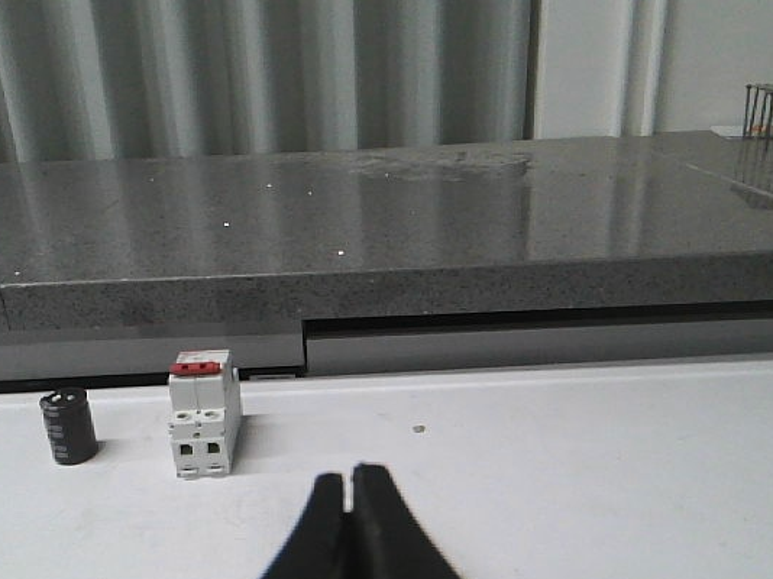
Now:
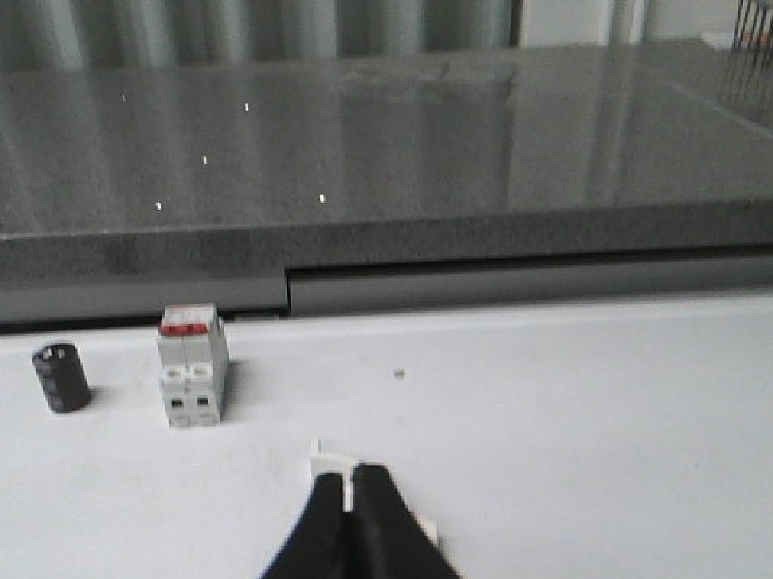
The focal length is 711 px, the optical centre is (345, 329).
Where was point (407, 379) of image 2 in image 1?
[427, 435]
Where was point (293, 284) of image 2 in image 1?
[310, 340]
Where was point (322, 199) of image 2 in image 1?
[340, 253]
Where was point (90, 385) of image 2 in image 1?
[98, 437]
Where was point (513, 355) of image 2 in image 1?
[538, 410]
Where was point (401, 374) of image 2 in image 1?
[421, 429]
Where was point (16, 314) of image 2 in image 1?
[29, 369]
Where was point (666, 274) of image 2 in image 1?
[695, 333]
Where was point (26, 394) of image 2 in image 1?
[32, 445]
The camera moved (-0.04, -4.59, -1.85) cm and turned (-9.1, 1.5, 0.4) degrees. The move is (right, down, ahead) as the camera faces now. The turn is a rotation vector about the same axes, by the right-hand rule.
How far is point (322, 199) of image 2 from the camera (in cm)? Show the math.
Same point in image 1: (340, 253)
Lens distortion: small
With the camera's turn undone = (340, 253) rotated by (9.1, -1.5, -0.4) degrees = (320, 136)
Parallax in y = 136 − 199 = -63 px
Pixels from centre = 136 − 329 = -193 px
Depth = (focal length × move down − pixels from centre × move ahead) / parallax = (711 × (-4.59) − (-193) × (-1.85)) / (-63) = (-3263.49 − 357.05) / (-63) = -3620.54 / (-63) = 57.5 cm
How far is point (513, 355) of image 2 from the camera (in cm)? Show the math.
Same point in image 1: (538, 410)
Lens distortion: small
With the camera's turn undone = (538, 410) rotated by (9.1, -1.5, -0.4) degrees = (517, 295)
Parallax in y = 295 − 355 = -60 px
Pixels from centre = 295 − 329 = -34 px
Depth = (focal length × move down − pixels from centre × move ahead) / parallax = (711 × (-4.59) − (-34) × (-1.85)) / (-60) = (-3263.49 − 62.9) / (-60) = -3326.39 / (-60) = 55.4 cm
